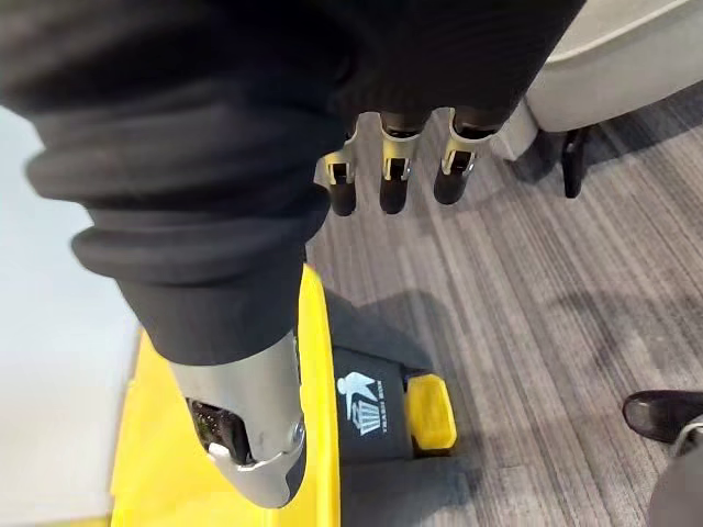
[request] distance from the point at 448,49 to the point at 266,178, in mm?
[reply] Roughly 48 mm
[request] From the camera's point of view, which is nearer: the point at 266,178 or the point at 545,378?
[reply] The point at 266,178
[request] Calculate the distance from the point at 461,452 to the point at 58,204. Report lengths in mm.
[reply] Roughly 797 mm
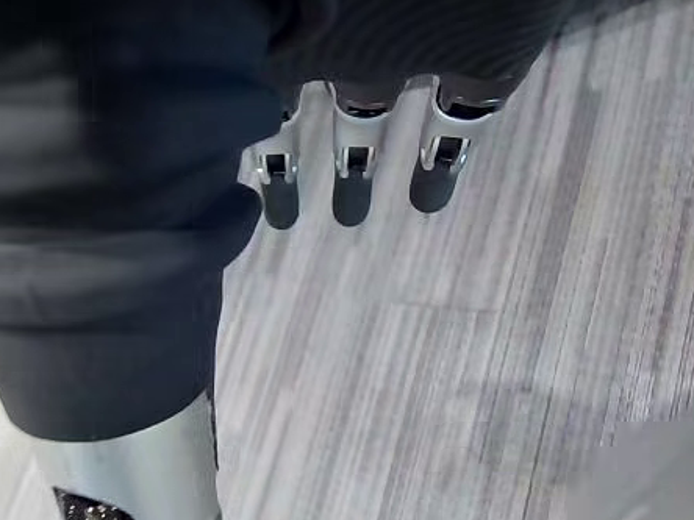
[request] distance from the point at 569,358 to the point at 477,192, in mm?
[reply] Roughly 278 mm
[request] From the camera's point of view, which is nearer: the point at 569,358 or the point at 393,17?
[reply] The point at 393,17
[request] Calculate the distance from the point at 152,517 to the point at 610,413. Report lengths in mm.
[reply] Roughly 574 mm
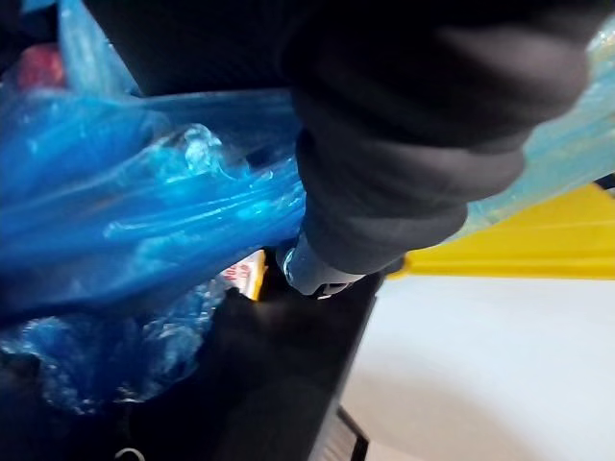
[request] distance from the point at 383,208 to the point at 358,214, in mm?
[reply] Roughly 7 mm
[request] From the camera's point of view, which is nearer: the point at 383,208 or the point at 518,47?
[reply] The point at 518,47
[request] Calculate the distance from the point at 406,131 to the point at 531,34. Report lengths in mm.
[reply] Roughly 24 mm
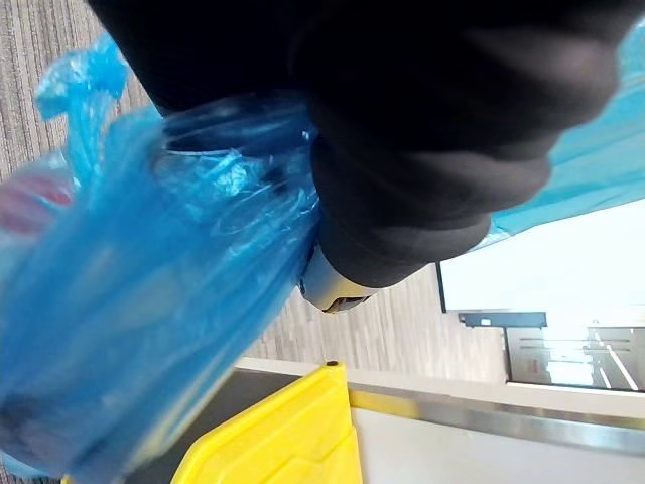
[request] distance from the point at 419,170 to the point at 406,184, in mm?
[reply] Roughly 5 mm
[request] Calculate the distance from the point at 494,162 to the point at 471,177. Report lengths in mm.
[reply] Roughly 6 mm
